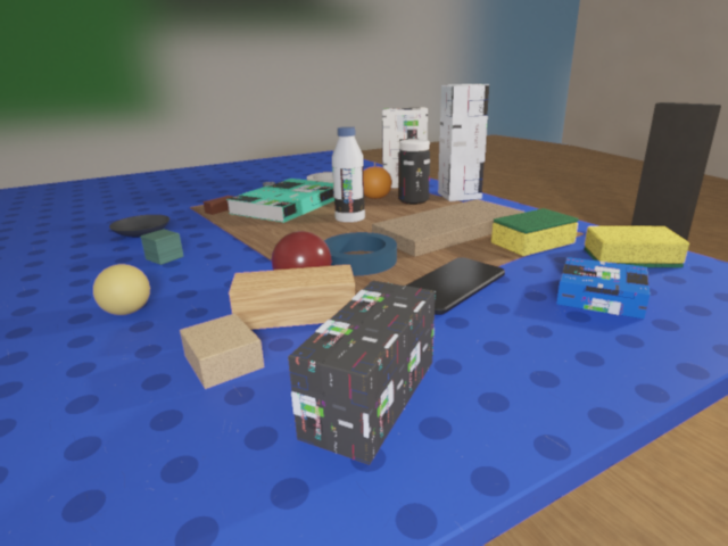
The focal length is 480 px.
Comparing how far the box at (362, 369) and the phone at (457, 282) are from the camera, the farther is the phone.
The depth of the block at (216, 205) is 90.5 cm.
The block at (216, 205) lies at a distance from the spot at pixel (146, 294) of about 40.3 cm.
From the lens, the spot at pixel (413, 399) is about 38.8 cm away.
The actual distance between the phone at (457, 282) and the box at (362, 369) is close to 29.3 cm.
